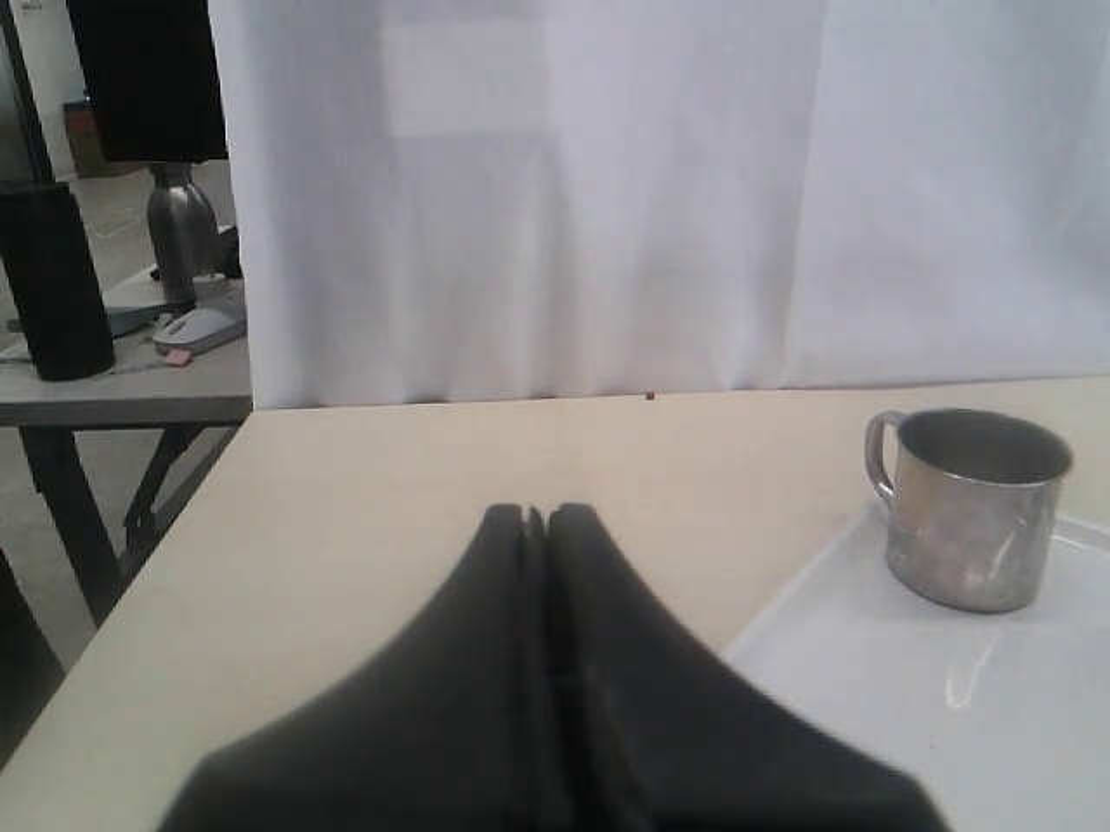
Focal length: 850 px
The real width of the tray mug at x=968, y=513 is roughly 10 centimetres.
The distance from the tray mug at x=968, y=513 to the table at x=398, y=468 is 36 centimetres.
